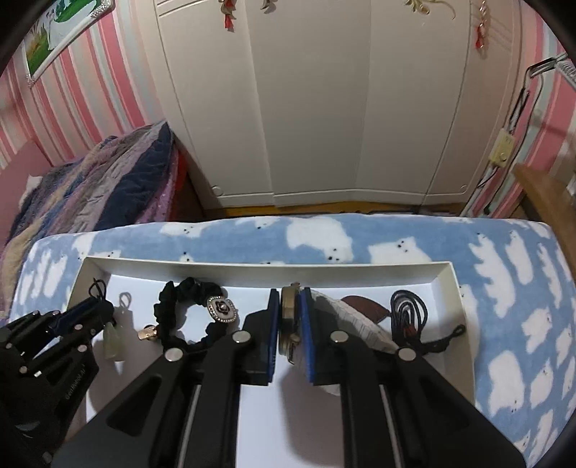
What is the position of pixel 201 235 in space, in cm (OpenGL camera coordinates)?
(-8.1, 0.1, -19.6)

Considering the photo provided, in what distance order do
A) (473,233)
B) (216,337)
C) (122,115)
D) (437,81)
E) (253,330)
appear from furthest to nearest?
1. (122,115)
2. (437,81)
3. (473,233)
4. (216,337)
5. (253,330)

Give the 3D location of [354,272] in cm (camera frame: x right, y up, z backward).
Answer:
(4.3, -2.4, -14.0)

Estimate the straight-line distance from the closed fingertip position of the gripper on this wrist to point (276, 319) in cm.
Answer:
4.0

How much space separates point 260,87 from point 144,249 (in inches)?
27.70

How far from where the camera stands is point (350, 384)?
0.168ft

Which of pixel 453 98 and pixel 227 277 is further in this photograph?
pixel 453 98

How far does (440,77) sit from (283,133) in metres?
0.68

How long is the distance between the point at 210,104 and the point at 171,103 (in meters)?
0.16

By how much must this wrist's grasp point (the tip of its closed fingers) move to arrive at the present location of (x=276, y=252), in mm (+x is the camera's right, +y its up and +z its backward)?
(-11, 23, -51)

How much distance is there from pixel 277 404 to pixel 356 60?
857 millimetres

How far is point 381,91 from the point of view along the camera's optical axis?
2.061ft

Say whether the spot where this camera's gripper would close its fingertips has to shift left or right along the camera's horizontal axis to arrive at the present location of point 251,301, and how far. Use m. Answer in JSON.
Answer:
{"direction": "left", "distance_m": 0.029}

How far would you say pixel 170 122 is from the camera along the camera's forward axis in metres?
0.72

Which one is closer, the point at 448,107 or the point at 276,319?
the point at 276,319

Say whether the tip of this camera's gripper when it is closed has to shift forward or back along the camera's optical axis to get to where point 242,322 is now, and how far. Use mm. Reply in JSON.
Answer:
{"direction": "forward", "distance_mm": 20}

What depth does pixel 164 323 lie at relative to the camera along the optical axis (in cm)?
13.3

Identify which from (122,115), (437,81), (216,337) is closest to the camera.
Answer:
(216,337)

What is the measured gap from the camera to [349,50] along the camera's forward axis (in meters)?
0.52

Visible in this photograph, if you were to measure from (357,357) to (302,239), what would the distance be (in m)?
0.13

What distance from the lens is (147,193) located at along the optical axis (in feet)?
2.09

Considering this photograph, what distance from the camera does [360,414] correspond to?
1.57 inches

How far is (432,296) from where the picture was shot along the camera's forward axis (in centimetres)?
14.7

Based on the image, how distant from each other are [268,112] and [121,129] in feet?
4.56

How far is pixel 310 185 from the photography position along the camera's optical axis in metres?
1.01

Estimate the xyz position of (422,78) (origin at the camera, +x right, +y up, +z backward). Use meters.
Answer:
(0.489, 0.579, -0.543)

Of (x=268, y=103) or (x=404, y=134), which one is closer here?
(x=268, y=103)
